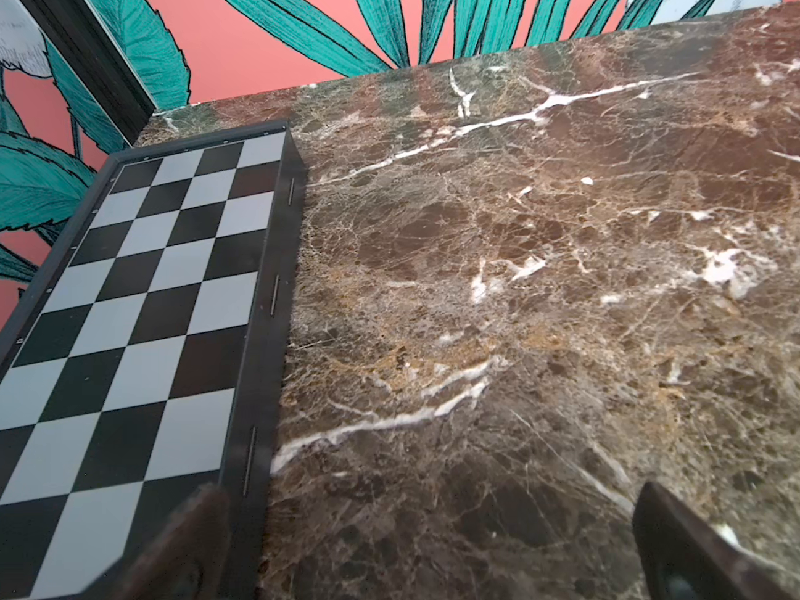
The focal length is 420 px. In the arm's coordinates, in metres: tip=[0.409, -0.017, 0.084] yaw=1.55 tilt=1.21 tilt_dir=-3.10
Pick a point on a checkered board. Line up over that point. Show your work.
Checkered board: at (98, 433)
Where the gripper would land: (454, 566)
Offset right in the picture: about -0.129 m
Offset up in the picture: about 0.038 m
Picture right, in the arm's axes = (cos(yaw), sin(yaw)) = (cos(1.55), sin(1.55)) = (0.021, 1.000)
Picture up, in the arm's axes = (-sin(yaw), cos(yaw)) = (-1.000, 0.021)
Move = offset right * picture right + offset up * picture up = -0.129 * (0.021, 1.000) + 0.038 * (-1.000, 0.021) = (-0.041, -0.128) m
New position = tip + move = (0.409, -0.017) + (-0.041, -0.128) = (0.368, -0.145) m
Distance to move = sqrt((-0.041)^2 + (-0.128)^2) = 0.134 m
Already lined up (within 0.02 m)? 0.134 >= 0.02, so no
